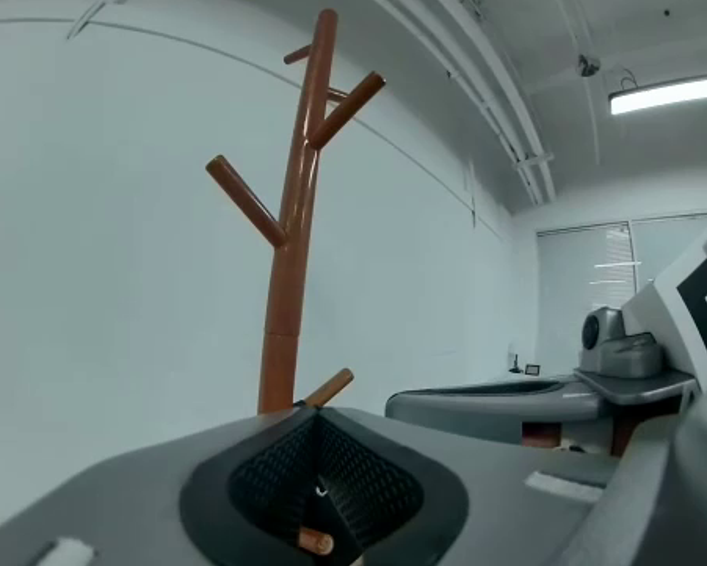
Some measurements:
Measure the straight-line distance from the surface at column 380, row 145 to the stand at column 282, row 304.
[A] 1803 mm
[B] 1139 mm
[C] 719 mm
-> B
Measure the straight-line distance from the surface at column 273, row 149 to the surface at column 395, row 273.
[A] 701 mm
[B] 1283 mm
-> A
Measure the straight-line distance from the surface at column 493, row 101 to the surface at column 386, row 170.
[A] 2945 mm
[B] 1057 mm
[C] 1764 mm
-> B
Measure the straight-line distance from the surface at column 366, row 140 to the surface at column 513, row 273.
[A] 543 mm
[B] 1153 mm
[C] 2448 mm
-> C
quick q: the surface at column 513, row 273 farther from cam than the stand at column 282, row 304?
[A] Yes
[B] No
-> A
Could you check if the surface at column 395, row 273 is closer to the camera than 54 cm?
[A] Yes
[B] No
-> B
